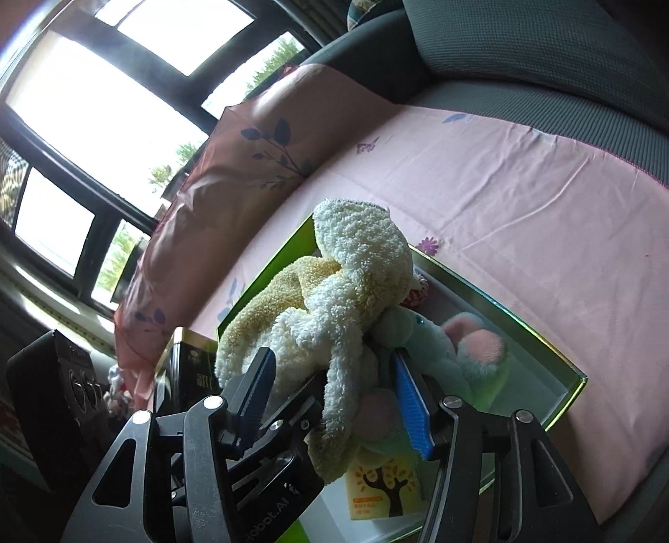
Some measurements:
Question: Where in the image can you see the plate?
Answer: I can't tell, because I don't see any plate.

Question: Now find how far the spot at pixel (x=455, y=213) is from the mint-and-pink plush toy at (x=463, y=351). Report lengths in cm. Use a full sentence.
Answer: The mint-and-pink plush toy at (x=463, y=351) and the spot at pixel (x=455, y=213) sit about 17.5 cm from each other.

